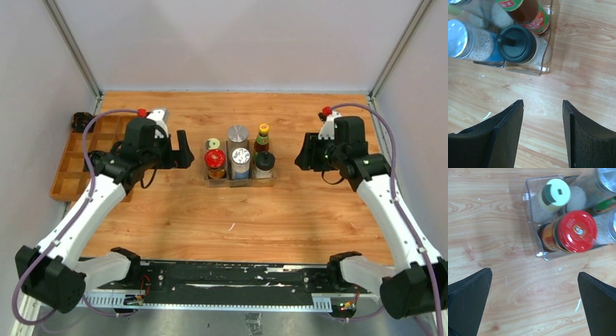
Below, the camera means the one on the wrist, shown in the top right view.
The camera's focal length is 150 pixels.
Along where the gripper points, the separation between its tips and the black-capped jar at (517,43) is 12.1 centimeters.
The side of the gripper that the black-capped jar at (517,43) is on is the left.
